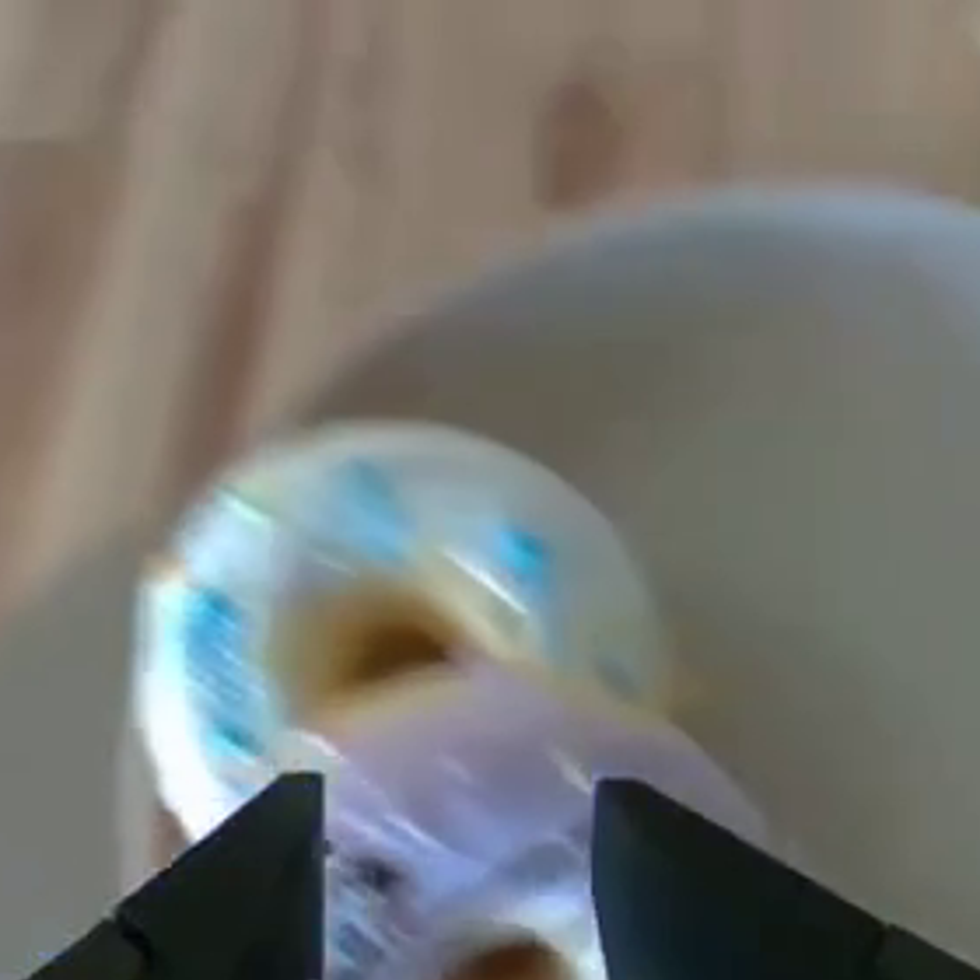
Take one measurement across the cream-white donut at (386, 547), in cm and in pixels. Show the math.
Actual size ~ 7.9 cm
Edge pixels: (137, 668), (615, 531)
Size in the image = sqrt((615 - 137)**2 + (668 - 531)**2) = 497 px
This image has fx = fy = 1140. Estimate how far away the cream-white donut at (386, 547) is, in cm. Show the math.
Depth = focal length * actual size / size in the image = 1140 * 7.9 / 497 = 18.1 cm
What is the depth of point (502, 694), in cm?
14.2
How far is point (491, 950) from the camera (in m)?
0.14
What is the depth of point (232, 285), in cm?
25.9
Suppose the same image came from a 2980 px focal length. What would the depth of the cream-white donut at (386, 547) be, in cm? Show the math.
Depth = focal length * actual size / size in the image = 2980 * 7.9 / 497 = 47.4 cm
